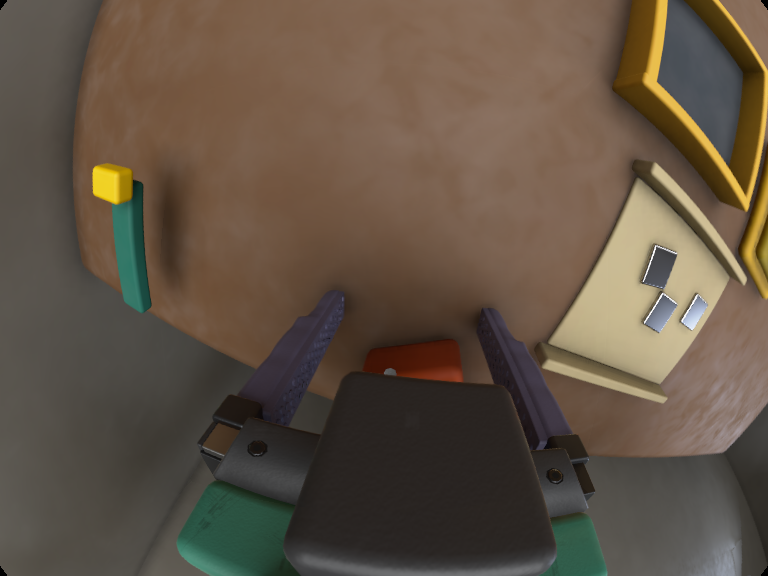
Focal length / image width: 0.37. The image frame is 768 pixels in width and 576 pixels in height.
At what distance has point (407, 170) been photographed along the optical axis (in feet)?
0.44

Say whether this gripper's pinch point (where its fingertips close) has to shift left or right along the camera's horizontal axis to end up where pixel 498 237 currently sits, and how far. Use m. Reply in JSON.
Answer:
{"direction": "right", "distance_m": 0.044}

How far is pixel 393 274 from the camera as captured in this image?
16.0cm

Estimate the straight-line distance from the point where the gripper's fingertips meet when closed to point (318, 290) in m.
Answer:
0.06

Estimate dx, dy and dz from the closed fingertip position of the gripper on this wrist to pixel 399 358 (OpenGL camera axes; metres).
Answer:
(-0.007, -0.027, 0.002)

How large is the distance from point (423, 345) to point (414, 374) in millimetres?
24

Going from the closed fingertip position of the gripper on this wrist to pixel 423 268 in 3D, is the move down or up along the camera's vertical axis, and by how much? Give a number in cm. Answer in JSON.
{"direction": "up", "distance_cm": 2.5}

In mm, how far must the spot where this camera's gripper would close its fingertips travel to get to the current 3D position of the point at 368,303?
27

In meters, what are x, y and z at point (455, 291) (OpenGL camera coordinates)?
(0.041, -0.002, -0.160)

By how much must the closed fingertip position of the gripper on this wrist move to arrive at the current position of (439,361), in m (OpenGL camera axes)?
(0.014, -0.027, 0.014)

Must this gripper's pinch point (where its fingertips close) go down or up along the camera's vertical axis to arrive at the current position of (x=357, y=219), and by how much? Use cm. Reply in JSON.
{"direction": "up", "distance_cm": 5.1}

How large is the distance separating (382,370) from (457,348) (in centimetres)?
4.6

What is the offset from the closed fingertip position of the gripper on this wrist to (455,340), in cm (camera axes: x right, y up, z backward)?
(2.8, -1.8, -0.4)

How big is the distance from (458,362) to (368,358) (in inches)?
2.19

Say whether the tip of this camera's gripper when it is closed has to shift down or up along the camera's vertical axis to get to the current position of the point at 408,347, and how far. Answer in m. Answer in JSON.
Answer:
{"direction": "down", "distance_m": 0.022}

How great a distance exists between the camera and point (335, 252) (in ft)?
0.52

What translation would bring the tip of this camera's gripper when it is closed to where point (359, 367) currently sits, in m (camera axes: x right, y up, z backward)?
(-0.034, -0.042, -0.029)

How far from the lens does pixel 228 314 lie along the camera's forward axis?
194 mm

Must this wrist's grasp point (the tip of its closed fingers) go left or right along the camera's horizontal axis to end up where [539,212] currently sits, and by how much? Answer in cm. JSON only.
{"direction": "right", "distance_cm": 6.5}

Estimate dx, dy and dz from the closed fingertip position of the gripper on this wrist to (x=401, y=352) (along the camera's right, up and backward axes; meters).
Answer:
(-0.006, -0.025, -0.003)
